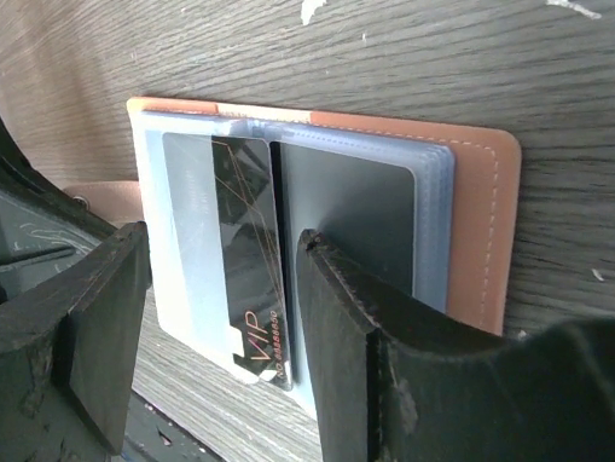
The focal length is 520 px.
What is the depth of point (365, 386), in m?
0.075
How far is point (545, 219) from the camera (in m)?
0.107
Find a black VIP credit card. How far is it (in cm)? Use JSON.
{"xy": [247, 208], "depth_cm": 16.5}
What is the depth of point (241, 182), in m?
0.165
